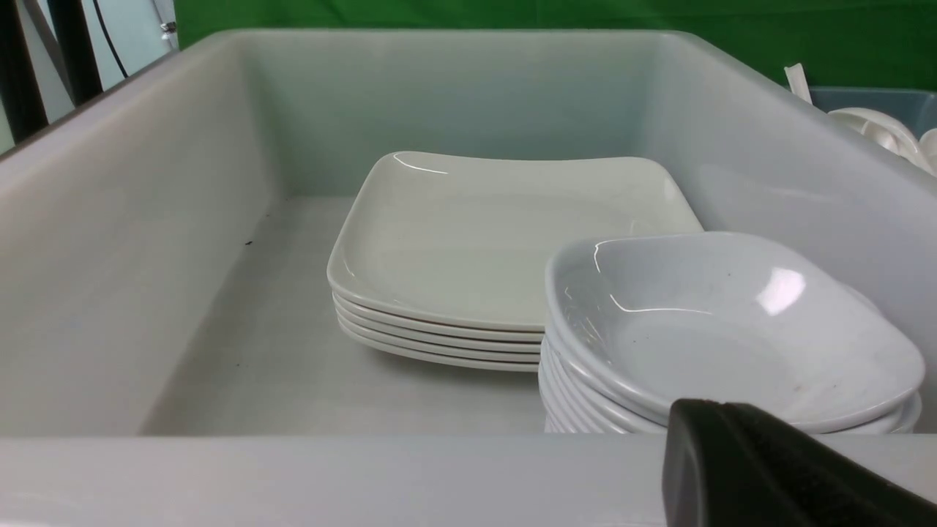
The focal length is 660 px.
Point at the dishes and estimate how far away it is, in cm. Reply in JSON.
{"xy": [725, 330], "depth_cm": 28.2}
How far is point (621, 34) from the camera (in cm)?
55.0
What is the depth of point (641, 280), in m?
0.291
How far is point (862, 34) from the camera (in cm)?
60.6
